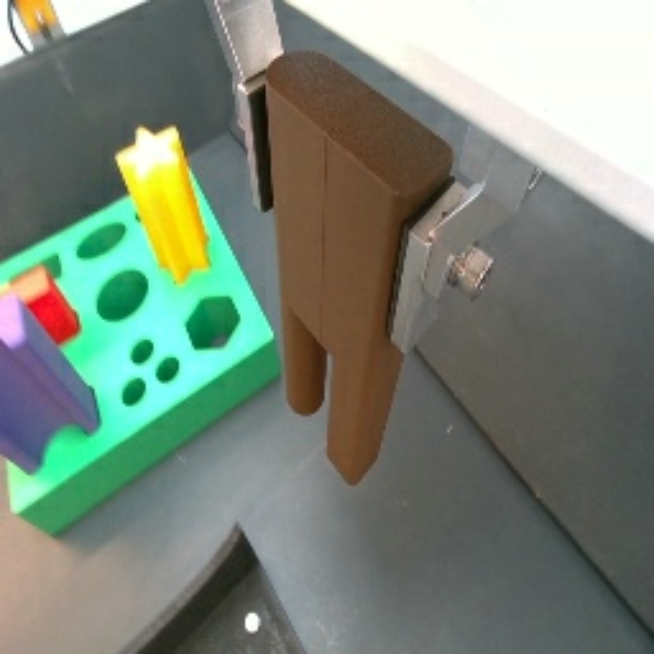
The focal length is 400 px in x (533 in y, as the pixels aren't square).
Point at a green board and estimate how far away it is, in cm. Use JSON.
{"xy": [162, 358], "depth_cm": 36.1}
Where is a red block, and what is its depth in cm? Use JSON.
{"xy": [37, 289], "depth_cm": 33.8}
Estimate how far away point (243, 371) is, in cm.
36.9
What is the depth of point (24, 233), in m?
0.493
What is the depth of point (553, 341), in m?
0.324
